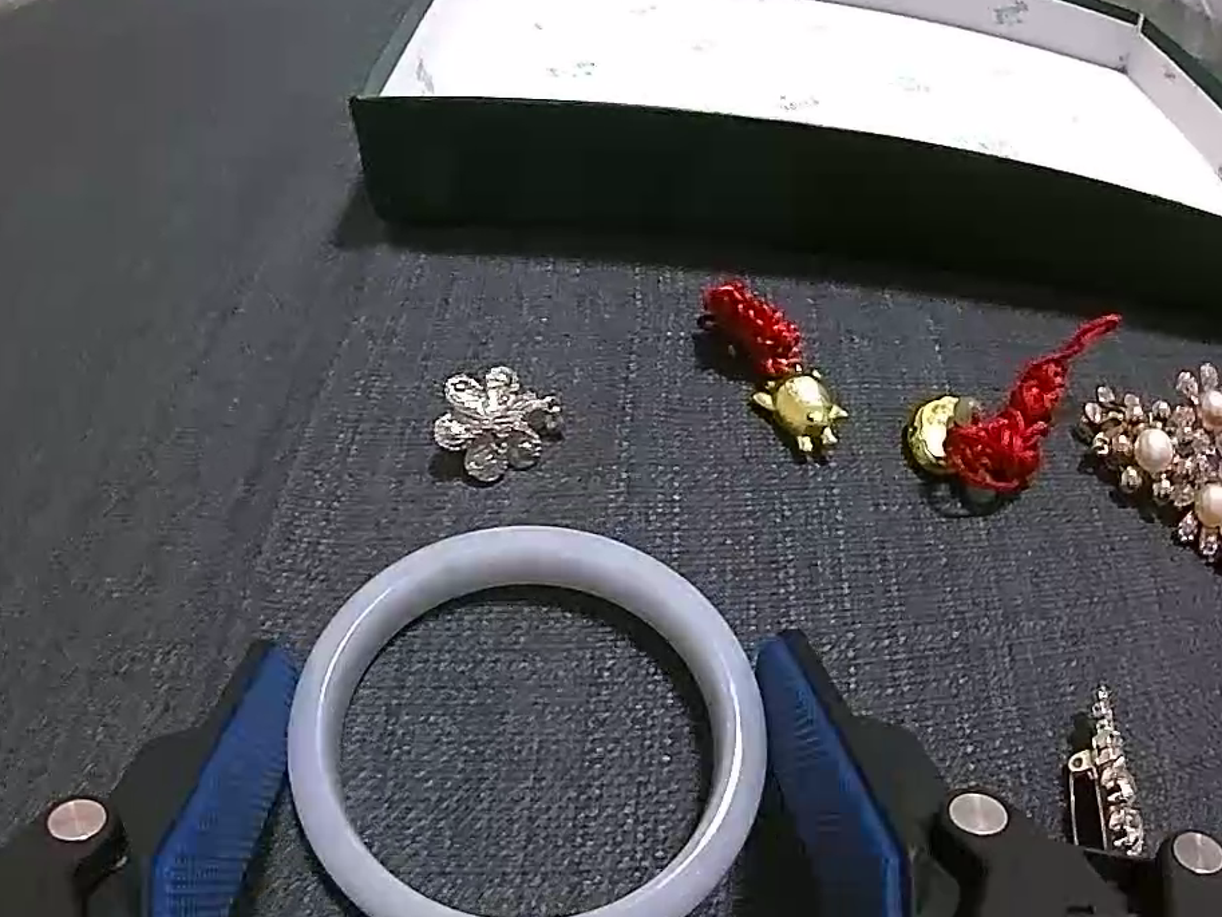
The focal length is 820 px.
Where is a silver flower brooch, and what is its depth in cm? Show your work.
Position in the image: (497, 418)
Opposite edges: (443, 392), (540, 458)
Apparent size = sqrt((540 - 443)^2 + (458 - 392)^2) = 117 px
Real size: about 2.1 cm
Distance from the camera = focal length * real size / apparent size = 820 * 2.1 / 117 = 14.7 cm
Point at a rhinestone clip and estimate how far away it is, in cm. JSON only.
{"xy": [1104, 790], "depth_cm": 9.8}
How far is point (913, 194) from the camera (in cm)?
17.2
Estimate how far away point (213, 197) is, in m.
0.21
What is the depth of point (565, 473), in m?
0.15
